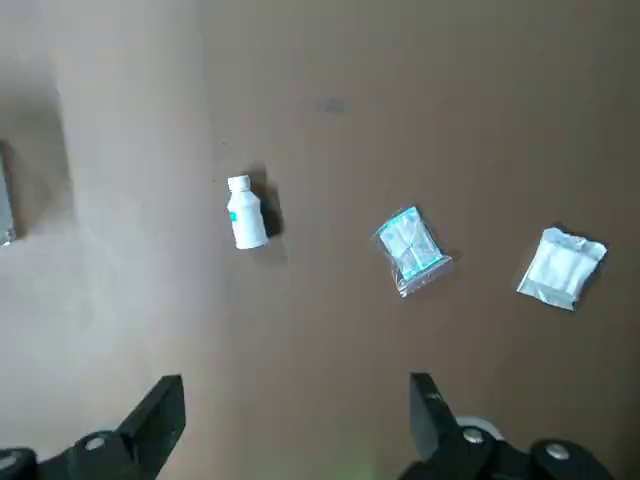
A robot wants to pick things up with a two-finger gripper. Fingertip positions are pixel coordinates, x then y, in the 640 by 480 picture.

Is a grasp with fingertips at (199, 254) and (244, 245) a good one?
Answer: No

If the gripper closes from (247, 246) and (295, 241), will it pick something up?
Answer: No

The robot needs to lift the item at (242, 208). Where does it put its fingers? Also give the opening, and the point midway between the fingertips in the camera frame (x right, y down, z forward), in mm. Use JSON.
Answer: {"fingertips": [[226, 214], [269, 206]], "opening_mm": 64, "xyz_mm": [-105, -45, 557]}

